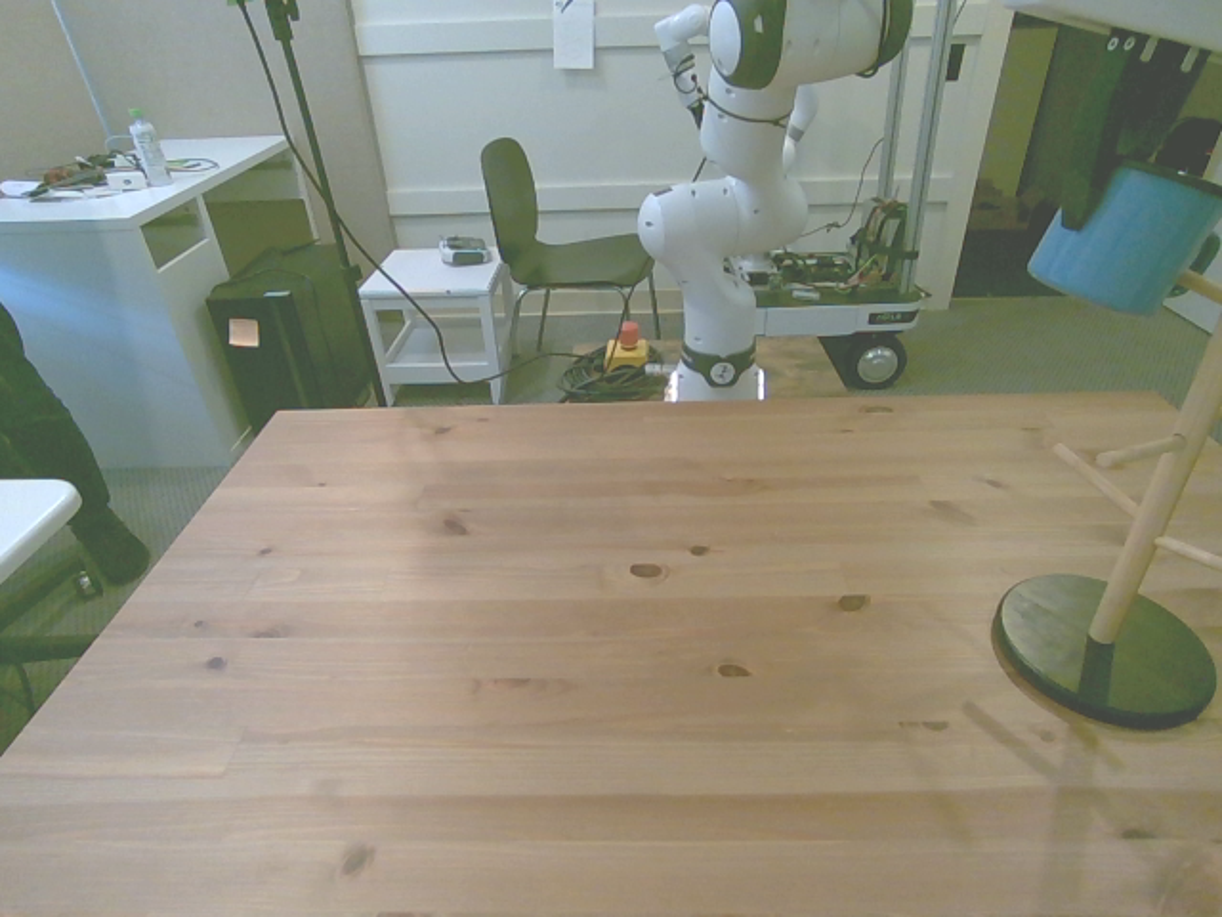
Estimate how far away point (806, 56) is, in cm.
75.6
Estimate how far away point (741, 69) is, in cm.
76.1
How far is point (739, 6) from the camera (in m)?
0.729
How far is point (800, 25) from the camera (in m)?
0.735
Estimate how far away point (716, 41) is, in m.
0.765
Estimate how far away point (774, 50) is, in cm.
74.1
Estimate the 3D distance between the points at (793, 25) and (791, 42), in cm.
1.5
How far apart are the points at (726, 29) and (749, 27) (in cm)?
2.7
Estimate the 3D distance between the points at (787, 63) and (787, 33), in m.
0.031
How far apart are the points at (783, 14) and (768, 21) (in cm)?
1.7
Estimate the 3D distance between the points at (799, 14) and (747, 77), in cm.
7.2
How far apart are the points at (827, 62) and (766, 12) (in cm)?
9.0
